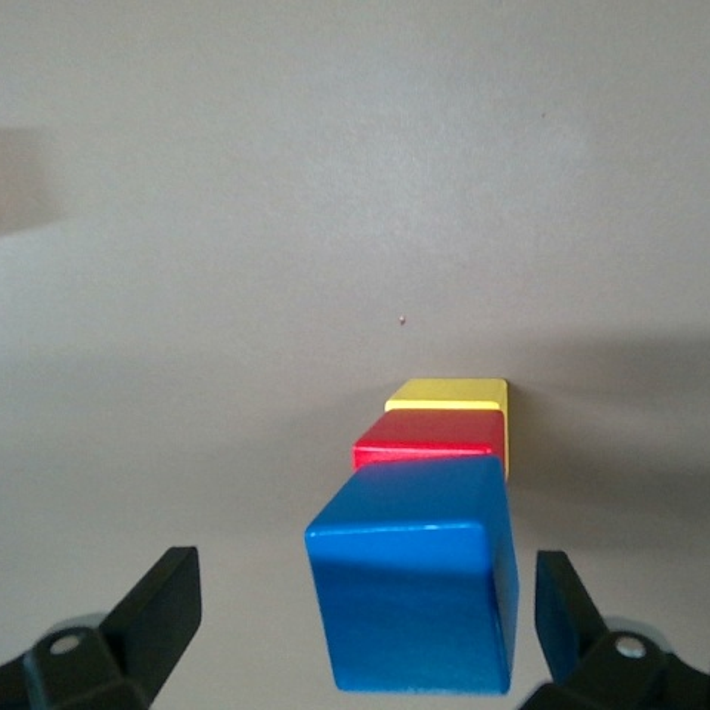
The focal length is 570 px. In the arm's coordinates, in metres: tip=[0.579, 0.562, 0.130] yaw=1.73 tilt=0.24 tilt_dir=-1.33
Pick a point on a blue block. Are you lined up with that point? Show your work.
Blue block: pixel (416, 593)
Spot straight below the gripper: (374, 565)
Error right in the image ~ 0.017 m
Error up in the image ~ 0.004 m
Image right, in the arm's axes = (cos(yaw), sin(yaw)) = (cos(1.73), sin(1.73)) = (-0.159, 0.987)
Image up, in the arm's axes = (-sin(yaw), cos(yaw)) = (-0.987, -0.159)
Move = error right * image right + error up * image up = 0.017 * (-0.159, 0.987) + 0.004 * (-0.987, -0.159) = (-0.007, 0.016) m
Goal = tip + move = (0.579, 0.562) + (-0.007, 0.016) = (0.572, 0.578) m
Length of the move = sqrt((-0.007)**2 + 0.016**2) = 0.017 m
Lined up (within 0.02 m)? 0.017 < 0.02, so yes
